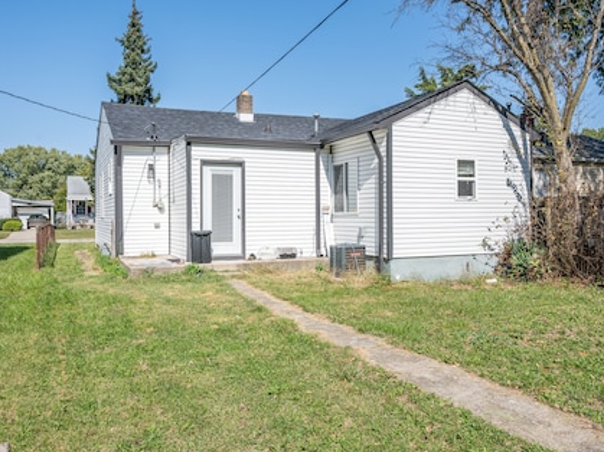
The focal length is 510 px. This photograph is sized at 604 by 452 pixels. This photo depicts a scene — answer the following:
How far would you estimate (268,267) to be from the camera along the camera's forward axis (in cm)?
1214

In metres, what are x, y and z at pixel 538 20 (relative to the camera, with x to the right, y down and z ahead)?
(6.01, -5.23, 12.75)

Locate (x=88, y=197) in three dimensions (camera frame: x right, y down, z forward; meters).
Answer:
(-22.57, -2.99, 53.74)

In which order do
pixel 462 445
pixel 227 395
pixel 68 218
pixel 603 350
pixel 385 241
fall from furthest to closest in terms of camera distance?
1. pixel 68 218
2. pixel 385 241
3. pixel 603 350
4. pixel 227 395
5. pixel 462 445

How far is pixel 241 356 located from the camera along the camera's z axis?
518cm

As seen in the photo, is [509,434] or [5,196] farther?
[5,196]

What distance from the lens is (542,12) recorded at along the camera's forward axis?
12717mm

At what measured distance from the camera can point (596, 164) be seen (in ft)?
56.0

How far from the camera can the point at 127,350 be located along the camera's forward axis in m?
5.39

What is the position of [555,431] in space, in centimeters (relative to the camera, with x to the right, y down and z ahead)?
(171, 139, 344)

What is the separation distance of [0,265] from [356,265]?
9905 mm

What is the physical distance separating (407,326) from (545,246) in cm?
695

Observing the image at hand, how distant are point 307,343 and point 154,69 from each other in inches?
1600

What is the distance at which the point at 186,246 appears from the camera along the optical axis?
12.4 m

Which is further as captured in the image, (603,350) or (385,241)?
(385,241)

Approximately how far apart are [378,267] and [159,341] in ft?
21.9

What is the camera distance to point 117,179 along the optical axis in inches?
566

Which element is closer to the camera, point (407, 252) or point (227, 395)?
point (227, 395)

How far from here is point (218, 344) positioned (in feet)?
18.4

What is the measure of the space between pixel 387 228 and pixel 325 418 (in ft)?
25.8

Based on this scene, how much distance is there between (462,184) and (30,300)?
940 centimetres

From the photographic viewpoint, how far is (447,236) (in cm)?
1190

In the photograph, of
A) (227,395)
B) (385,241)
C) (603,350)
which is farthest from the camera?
(385,241)
